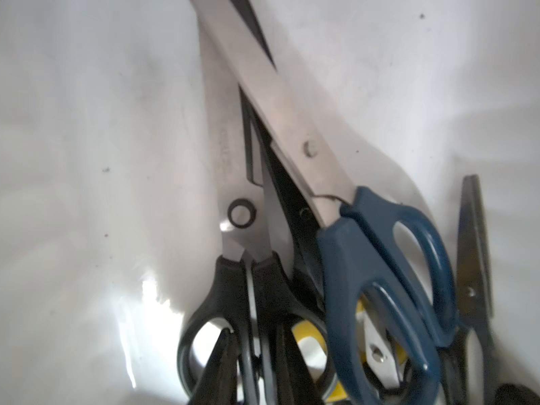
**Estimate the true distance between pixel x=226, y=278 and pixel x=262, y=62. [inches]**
2.5

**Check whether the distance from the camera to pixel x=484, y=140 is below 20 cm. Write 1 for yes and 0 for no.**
1

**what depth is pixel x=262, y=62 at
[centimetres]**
6.6

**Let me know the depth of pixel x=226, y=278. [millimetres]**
77

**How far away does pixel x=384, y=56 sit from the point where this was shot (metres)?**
0.080

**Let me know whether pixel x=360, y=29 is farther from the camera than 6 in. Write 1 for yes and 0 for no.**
0

